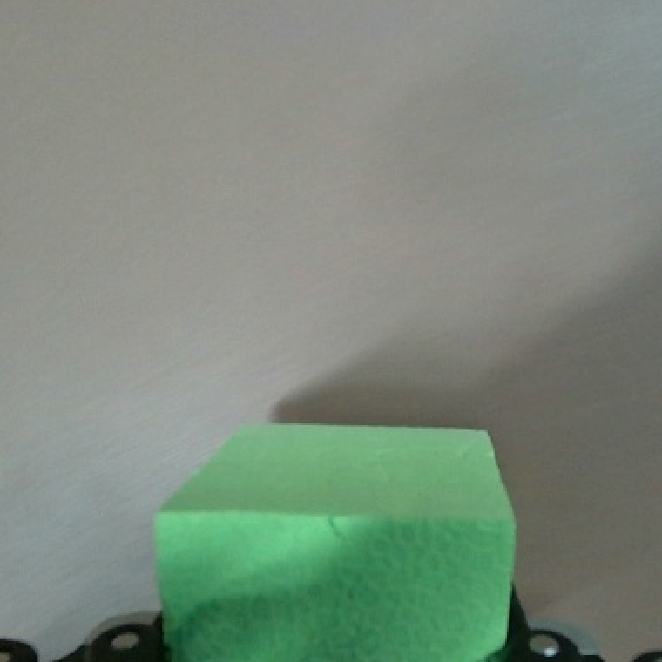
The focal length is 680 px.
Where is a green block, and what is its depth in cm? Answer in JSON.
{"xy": [338, 558], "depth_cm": 10.8}
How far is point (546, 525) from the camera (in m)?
0.174
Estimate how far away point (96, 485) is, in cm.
18.4
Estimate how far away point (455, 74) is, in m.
0.166
